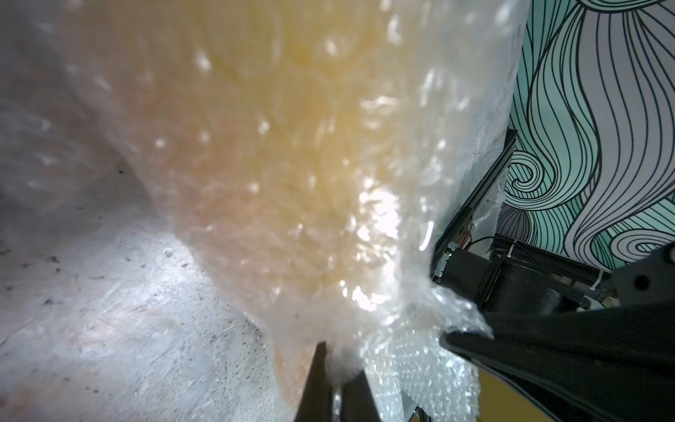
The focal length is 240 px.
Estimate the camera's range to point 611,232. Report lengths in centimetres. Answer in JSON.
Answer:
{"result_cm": 47.4}
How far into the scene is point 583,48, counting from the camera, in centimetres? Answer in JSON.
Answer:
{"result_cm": 35.3}
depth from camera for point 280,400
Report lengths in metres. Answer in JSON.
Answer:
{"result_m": 0.205}
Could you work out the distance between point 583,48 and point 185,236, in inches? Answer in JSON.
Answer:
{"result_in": 22.1}
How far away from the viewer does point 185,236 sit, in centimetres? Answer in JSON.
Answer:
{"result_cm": 11.2}
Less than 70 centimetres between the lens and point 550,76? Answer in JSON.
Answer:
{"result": true}
